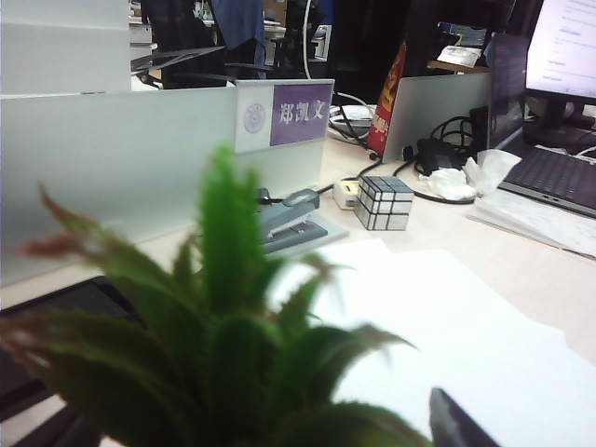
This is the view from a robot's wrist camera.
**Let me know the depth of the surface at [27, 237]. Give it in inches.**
15.6 in

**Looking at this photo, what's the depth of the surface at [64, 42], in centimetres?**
46.3 cm

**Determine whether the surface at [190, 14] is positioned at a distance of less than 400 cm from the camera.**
yes

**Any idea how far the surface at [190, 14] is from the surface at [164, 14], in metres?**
0.132 m

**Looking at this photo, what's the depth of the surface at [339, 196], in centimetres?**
63.7 cm

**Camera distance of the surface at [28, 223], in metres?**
0.389 m

